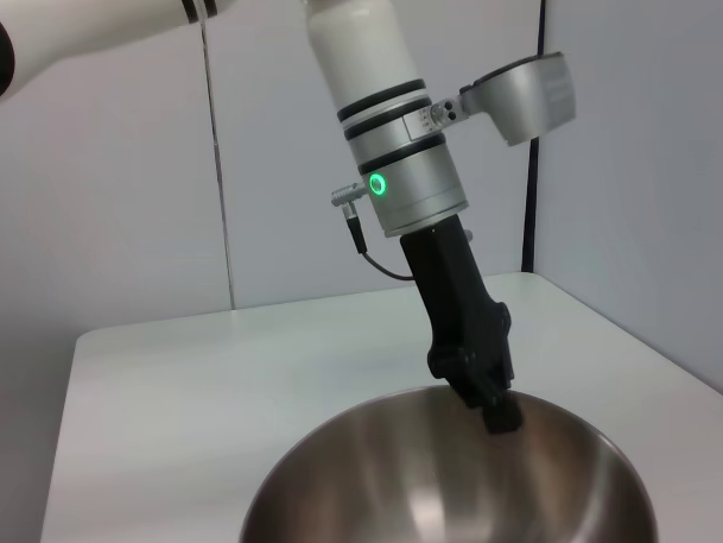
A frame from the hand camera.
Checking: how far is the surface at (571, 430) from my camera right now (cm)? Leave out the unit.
45.9
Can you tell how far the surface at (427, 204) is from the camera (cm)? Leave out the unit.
40.2
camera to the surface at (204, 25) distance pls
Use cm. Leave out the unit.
78.8
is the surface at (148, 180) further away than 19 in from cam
Yep.
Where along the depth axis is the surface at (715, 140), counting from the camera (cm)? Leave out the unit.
64.9
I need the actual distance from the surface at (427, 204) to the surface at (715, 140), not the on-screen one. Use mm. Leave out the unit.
383
